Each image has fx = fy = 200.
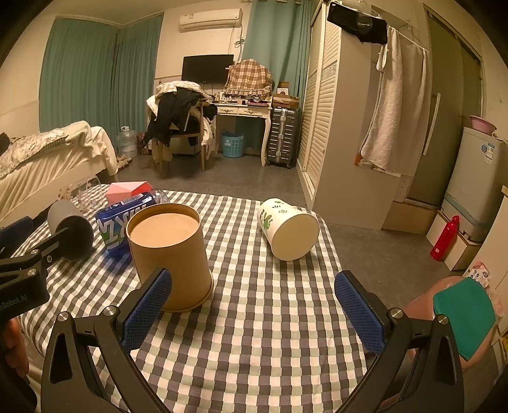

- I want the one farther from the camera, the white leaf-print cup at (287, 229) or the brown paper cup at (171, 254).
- the white leaf-print cup
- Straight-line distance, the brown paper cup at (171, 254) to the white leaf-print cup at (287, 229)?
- 5.7 inches
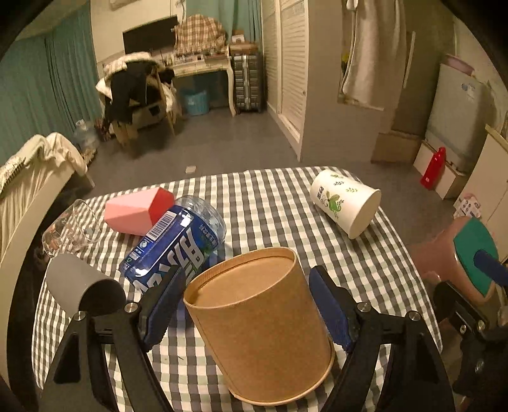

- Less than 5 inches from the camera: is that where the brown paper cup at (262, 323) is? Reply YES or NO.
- YES
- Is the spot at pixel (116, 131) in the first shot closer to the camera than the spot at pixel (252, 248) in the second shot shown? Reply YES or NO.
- NO
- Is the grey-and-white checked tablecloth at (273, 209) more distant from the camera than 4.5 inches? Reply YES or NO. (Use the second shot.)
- YES
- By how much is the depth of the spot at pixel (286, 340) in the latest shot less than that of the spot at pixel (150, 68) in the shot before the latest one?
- 83.7 inches
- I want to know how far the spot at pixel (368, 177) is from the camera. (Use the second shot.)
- 46.5 inches
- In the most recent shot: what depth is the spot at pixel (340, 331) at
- 2.5 inches
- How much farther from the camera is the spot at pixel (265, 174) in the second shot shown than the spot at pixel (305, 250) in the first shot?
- 2.5 inches
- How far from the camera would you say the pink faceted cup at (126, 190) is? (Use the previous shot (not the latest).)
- 10.9 inches
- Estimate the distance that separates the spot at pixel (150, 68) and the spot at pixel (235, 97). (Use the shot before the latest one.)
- 68.7 inches
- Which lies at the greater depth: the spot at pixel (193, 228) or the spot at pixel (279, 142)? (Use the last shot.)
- the spot at pixel (279, 142)
